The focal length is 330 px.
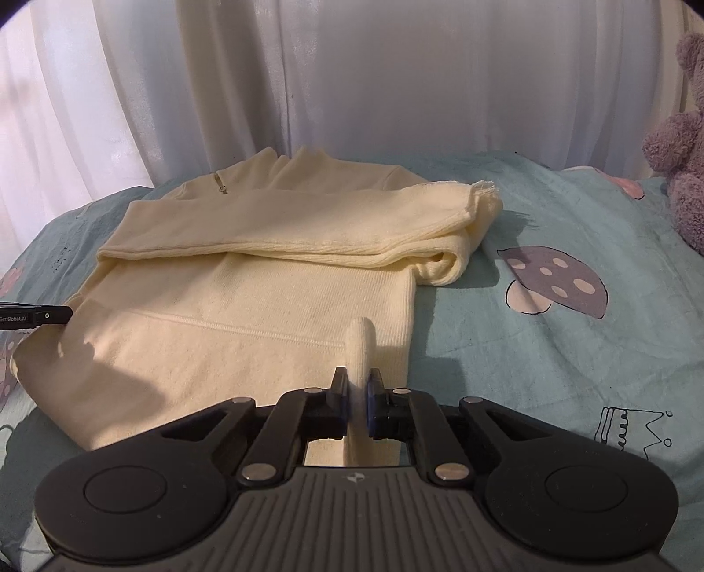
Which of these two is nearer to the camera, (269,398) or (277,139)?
(269,398)

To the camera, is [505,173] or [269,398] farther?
[505,173]

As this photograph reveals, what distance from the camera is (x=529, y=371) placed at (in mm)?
179

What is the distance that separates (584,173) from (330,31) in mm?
419

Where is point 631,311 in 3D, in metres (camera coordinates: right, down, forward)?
(0.221, 0.011, 0.195)

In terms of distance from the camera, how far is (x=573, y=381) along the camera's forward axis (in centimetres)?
16.6

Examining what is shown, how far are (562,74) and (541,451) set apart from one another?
58.1 centimetres

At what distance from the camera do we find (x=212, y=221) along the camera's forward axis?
1.038 ft

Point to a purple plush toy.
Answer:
[679, 145]

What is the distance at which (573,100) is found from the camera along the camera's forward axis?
38.7 cm

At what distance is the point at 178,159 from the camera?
53.1cm

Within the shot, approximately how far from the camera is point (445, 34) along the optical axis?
0.364 metres

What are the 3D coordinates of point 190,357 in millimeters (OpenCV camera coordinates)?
(-119, 42, 212)

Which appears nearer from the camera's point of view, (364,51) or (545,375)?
(545,375)

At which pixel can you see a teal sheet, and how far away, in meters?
(549, 365), 0.177 meters

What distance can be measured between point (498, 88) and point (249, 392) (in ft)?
1.798

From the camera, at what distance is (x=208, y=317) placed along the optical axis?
238 mm

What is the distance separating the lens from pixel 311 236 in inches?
11.11

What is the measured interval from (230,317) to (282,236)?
0.091 m
